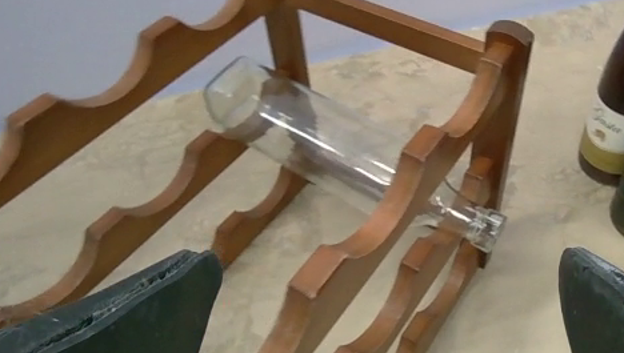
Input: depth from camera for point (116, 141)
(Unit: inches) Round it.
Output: That's 29 in.
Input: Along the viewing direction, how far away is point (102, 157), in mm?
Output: That's 711 mm.
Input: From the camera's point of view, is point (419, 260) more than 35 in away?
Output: No
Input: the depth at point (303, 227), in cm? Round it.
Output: About 61 cm.
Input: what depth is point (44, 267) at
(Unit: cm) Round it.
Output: Close to 61 cm.
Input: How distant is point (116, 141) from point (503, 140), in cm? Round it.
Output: They're about 48 cm apart.
